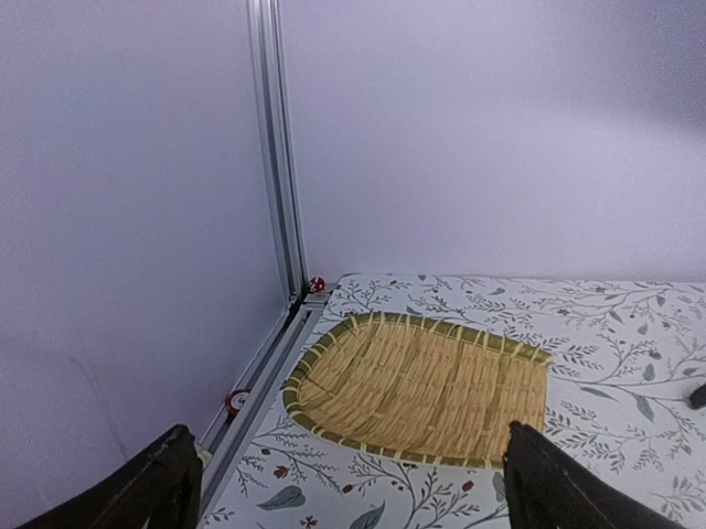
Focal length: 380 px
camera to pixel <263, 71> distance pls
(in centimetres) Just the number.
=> 42.6
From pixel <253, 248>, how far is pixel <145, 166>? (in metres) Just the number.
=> 0.204
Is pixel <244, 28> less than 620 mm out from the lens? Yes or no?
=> yes
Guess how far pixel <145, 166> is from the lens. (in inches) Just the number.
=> 10.2
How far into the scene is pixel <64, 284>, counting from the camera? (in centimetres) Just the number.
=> 18.8
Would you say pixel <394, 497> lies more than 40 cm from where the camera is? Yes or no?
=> no
